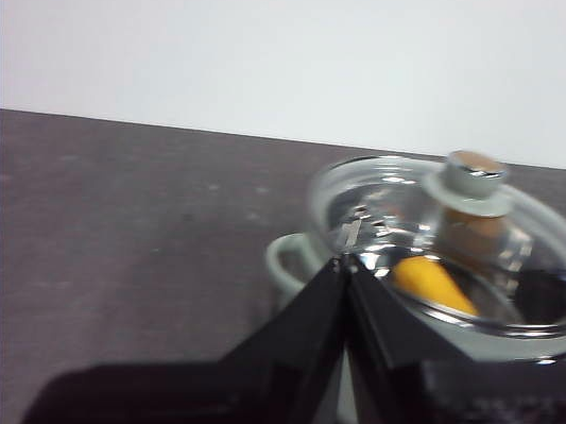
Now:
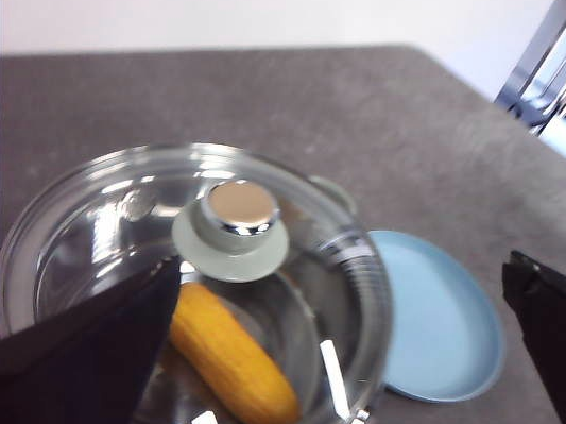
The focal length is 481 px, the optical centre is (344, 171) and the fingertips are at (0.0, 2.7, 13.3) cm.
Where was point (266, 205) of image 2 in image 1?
[498, 167]
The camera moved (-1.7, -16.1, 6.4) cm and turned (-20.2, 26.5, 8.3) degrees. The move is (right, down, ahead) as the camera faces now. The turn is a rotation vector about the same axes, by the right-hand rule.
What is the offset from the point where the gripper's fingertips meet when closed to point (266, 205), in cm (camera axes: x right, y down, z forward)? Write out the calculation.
In image 1: (498, 167)
Lens distortion: small
Corrected for the turn = (498, 167) rotated by (20.2, -26.5, -8.3) degrees = (256, -17)
Parallax in y = -17 - 205 = -222 px
Pixels from centre = -17 - 171 = -188 px
Depth = (focal length * move down - pixels from centre * move ahead) / parallax = (481 * (-16.1) - (-188) * 6.4) / (-222) = (-7744.1 - (-1203.2)) / (-222) = -6540.9 / (-222) = 29.5 cm
Right of the camera = (x - centre x) * depth / focal length = (266 - 344) * 29.5 / 481 = -4.8 cm
Down from the camera = (y - centre y) * depth / focal length = (205 - 171) * 29.5 / 481 = 2.1 cm
Offset = (right, down, depth) - fingertips = (-4.8, 2.1, 29.5) - (0.0, 2.7, 13.3) = (-4.8, -0.6, 16.2) cm
Would closing now pinch that exact spot? no
